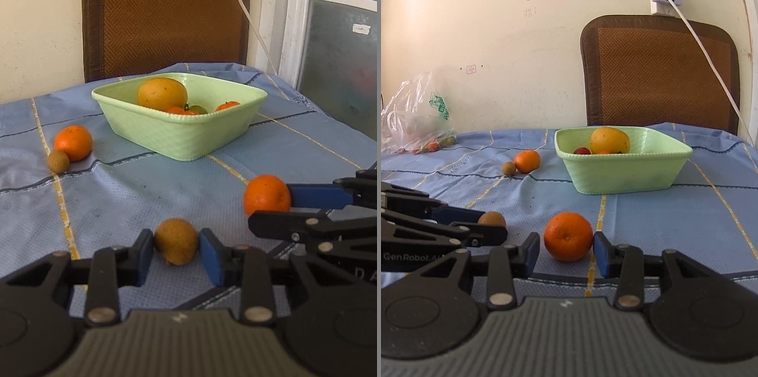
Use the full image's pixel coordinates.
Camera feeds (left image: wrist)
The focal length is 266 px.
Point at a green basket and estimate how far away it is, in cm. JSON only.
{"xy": [183, 136], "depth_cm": 24.0}
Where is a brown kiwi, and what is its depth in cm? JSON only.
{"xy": [176, 241], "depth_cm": 14.6}
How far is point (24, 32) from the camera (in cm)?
33.9
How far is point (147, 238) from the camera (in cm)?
13.5
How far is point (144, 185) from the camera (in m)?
0.229
